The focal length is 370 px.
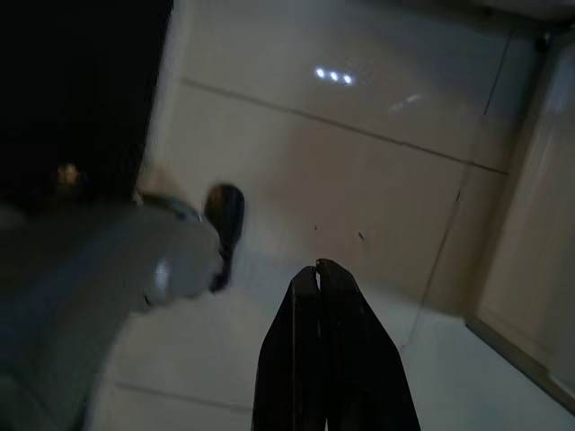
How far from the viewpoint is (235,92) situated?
61.7 cm

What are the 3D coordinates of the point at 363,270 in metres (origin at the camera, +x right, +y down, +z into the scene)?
(0.137, 0.107, 0.657)

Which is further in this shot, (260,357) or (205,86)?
(205,86)

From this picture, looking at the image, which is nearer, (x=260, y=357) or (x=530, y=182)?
(x=260, y=357)

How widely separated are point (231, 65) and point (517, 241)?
554mm

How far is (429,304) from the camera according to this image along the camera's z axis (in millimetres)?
661

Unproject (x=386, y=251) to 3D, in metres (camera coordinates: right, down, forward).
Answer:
(0.178, 0.073, 0.653)

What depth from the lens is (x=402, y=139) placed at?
0.634 meters

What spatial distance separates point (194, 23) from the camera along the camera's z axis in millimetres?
601

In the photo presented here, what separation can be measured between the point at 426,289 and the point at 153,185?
0.520m

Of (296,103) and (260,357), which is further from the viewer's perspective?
(296,103)

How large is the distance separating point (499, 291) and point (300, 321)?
64.0cm

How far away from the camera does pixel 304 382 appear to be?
0.218 ft

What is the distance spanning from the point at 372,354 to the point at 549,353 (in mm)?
551

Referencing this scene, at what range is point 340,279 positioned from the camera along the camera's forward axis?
9.0 cm

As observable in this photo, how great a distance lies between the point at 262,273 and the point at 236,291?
58 mm

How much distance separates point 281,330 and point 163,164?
0.598 m

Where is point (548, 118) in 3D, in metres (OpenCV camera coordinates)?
(0.416, -0.148, 0.578)

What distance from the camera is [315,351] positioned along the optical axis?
0.072 m

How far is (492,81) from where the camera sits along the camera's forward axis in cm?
61.8

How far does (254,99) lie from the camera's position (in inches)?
24.40
